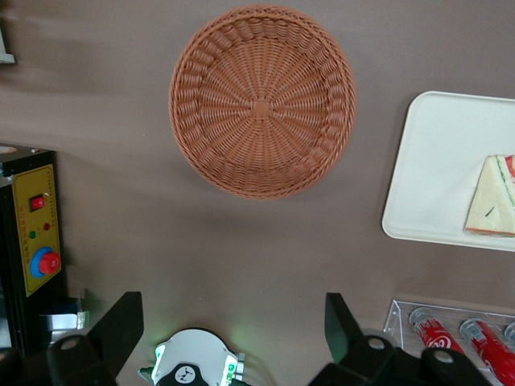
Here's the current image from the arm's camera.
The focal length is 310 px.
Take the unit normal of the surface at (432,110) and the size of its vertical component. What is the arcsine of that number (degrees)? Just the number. 89
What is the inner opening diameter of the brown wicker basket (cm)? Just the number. 27.3
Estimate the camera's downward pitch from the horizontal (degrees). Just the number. 72
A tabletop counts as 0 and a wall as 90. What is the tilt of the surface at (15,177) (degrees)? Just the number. 89
